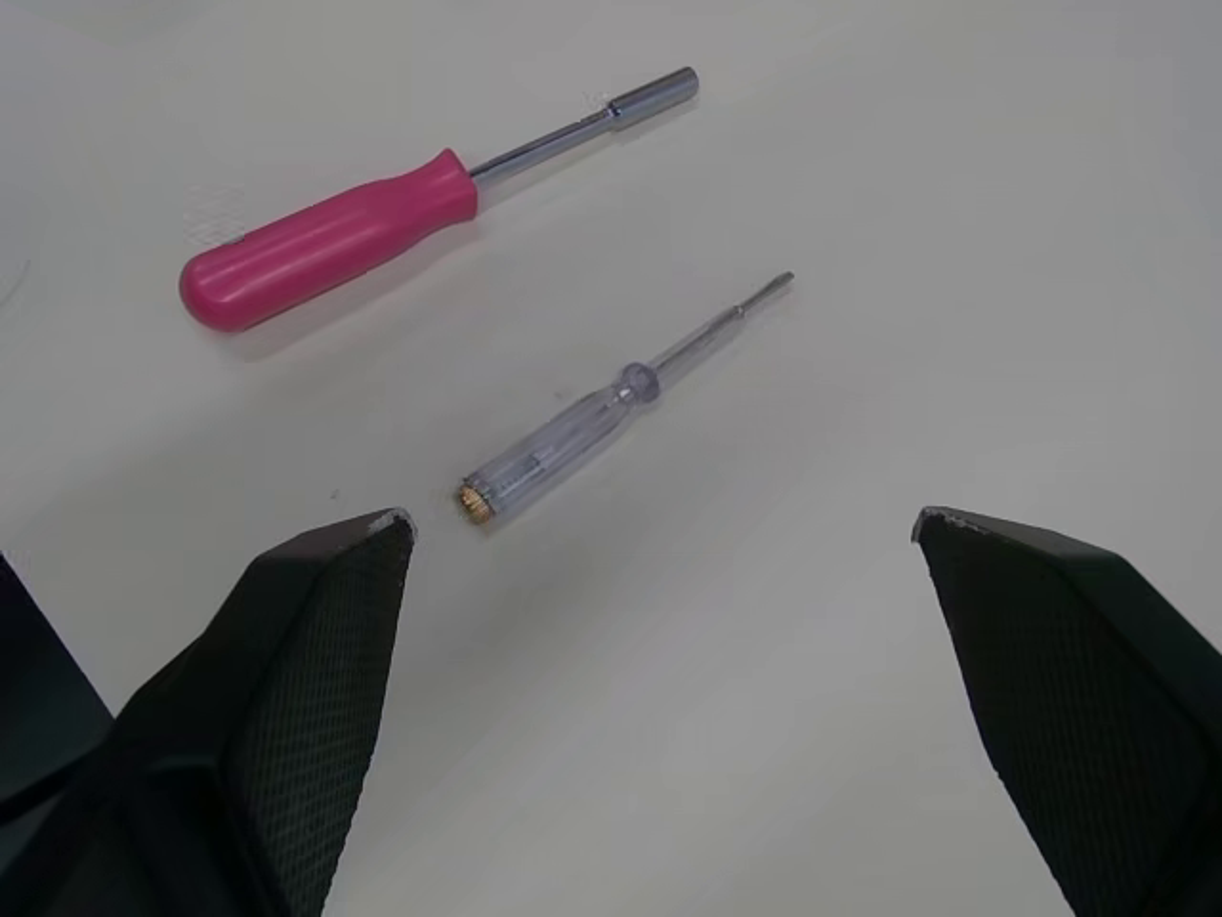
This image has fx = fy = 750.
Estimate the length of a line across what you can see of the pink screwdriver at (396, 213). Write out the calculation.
Physical size: about 18.2 cm
Opposite edges: (188, 306), (698, 80)
Apparent size = sqrt((698 - 188)^2 + (306 - 80)^2) = 558 px
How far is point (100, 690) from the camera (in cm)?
19.7
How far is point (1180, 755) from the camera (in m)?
0.058
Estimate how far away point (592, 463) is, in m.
0.239
